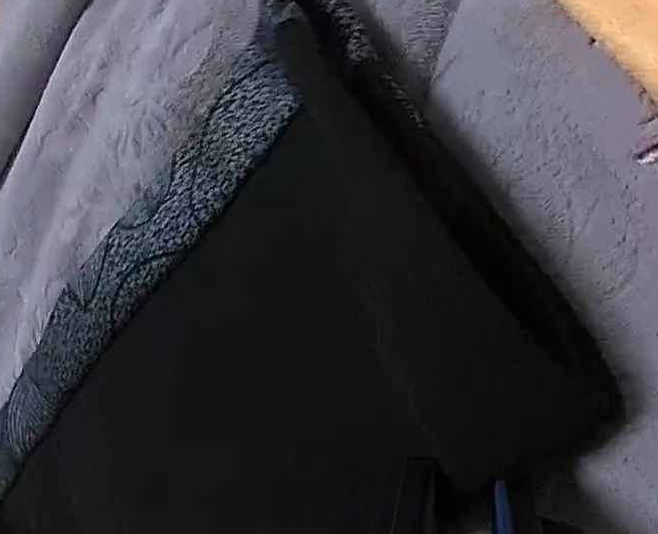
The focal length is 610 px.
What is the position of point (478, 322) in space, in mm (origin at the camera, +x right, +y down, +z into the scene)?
(28, 11, 113)

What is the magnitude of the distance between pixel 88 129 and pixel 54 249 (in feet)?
0.187

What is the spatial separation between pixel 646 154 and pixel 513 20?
0.047 metres

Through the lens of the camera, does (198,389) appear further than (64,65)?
No

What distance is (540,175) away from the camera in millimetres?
119

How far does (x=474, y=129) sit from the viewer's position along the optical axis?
0.433ft

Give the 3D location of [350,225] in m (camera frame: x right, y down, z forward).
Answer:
(0.005, -0.010, 0.141)

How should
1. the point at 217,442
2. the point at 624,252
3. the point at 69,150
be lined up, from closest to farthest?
1. the point at 624,252
2. the point at 217,442
3. the point at 69,150

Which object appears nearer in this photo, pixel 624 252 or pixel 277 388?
pixel 624 252

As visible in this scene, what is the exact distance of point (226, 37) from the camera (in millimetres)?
194

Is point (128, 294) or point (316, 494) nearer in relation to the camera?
point (316, 494)

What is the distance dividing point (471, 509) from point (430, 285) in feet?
0.153

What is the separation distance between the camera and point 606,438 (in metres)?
0.102

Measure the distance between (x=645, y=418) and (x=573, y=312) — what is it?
25 mm

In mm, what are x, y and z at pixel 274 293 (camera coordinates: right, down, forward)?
(-14, 7, 158)

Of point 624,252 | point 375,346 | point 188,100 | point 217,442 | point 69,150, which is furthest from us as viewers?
point 69,150

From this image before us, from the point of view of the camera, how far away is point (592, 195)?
0.364 ft

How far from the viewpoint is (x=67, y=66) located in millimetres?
274

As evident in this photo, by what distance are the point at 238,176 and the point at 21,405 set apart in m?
0.178

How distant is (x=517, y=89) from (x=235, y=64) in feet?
0.314

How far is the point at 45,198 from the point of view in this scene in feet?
0.917

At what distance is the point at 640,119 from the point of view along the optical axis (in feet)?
0.348

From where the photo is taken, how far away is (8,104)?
0.303m
